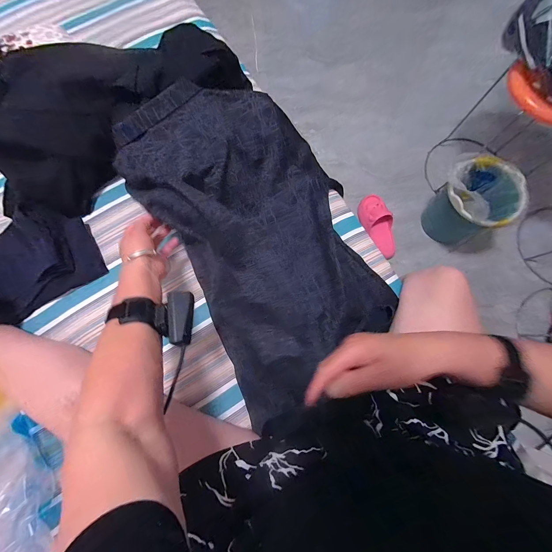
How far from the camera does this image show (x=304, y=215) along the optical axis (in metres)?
0.564

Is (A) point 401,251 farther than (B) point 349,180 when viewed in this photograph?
No

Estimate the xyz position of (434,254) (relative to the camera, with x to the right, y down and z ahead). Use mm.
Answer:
(662, -89, 1115)

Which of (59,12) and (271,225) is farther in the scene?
(59,12)

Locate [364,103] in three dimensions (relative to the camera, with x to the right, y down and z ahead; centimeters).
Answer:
(40.5, -78.7, 121.7)

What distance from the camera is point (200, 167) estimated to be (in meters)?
0.497

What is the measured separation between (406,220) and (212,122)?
92.2cm

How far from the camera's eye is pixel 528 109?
81.1 cm

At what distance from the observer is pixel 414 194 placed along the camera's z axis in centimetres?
115.2

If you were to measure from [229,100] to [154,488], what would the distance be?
60.9 centimetres

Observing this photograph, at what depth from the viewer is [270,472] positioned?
0.365m

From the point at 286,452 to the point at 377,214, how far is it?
924 millimetres

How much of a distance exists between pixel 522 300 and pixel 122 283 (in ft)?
4.696

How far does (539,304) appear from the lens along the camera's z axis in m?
1.093

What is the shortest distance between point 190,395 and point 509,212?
1.056m

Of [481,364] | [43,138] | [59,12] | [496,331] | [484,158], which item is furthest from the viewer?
[496,331]

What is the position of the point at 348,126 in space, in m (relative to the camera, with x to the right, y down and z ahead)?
(0.339, -0.695, 1.248)

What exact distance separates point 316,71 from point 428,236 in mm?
944

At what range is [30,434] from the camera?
0.441 meters

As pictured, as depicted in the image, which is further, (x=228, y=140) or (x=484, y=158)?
(x=484, y=158)

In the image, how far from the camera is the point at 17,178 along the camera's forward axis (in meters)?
0.499

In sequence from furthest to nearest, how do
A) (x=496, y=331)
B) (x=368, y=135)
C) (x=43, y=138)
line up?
(x=368, y=135) > (x=496, y=331) > (x=43, y=138)

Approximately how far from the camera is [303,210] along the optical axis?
1.852ft
